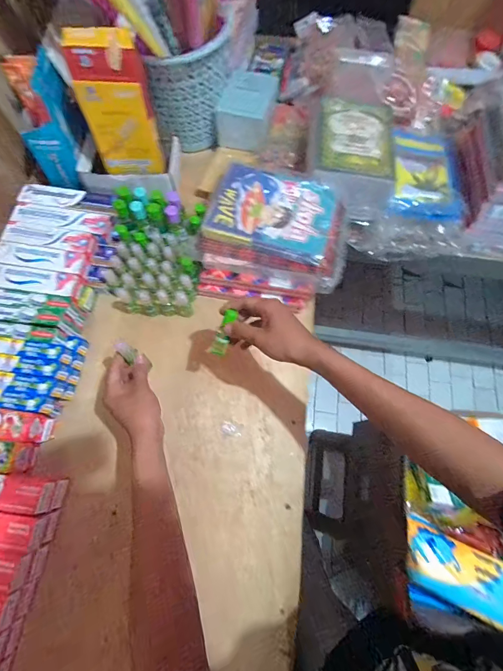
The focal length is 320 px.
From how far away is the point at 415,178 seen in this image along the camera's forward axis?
0.66 meters

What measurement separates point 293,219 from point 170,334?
332 mm

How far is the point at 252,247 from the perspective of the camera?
1.823ft

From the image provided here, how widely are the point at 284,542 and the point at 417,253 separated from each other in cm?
61.0

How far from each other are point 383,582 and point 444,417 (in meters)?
0.35

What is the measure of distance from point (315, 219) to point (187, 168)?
0.40m

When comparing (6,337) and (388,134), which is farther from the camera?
(388,134)

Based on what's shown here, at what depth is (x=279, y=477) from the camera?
0.54m

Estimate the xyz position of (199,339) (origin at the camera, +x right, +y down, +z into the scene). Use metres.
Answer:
(-0.099, 0.008, 0.615)

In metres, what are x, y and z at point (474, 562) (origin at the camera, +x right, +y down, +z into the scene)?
(0.380, 0.387, 0.548)

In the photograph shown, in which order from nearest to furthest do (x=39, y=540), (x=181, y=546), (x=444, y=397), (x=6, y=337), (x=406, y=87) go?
(x=181, y=546), (x=39, y=540), (x=6, y=337), (x=406, y=87), (x=444, y=397)

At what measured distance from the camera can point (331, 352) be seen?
1.301 ft

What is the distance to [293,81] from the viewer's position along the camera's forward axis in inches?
30.51

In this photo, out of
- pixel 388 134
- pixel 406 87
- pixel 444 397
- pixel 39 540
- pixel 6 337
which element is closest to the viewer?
pixel 39 540

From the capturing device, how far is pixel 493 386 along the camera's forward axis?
4.530 ft

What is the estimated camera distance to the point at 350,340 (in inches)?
55.53

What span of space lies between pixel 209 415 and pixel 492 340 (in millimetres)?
1399

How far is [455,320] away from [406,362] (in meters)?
0.30

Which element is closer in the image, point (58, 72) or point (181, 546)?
point (181, 546)

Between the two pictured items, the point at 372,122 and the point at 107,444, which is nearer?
the point at 107,444

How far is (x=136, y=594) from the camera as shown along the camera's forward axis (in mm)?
348

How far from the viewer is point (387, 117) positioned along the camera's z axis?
639mm

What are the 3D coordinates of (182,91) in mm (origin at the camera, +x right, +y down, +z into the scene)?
(-136, -485, 638)
